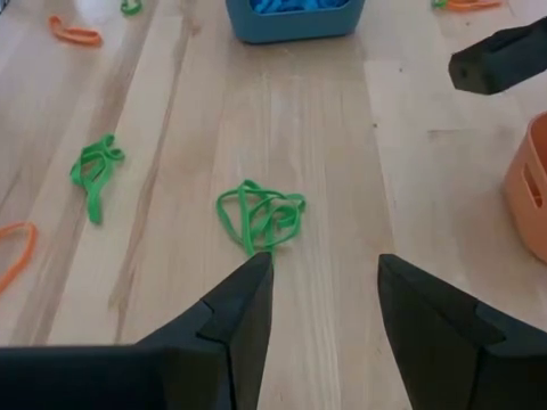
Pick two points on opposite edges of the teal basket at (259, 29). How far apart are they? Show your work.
Actual span ≈ 13.1 cm
Opposite edges: (231, 21), (358, 21)
Span in pixels = 358 − 231 = 127 px
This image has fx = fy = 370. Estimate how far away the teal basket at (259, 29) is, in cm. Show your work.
Distance = focal length × actual span / span in pixels = 370 × 13.1 / 127 = 38.2 cm
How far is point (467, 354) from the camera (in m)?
0.062
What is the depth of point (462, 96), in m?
0.353
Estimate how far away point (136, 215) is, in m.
0.285
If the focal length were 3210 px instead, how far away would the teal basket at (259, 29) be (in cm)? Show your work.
Distance = focal length × actual span / span in pixels = 3210 × 13.1 / 127 = 331.1 cm
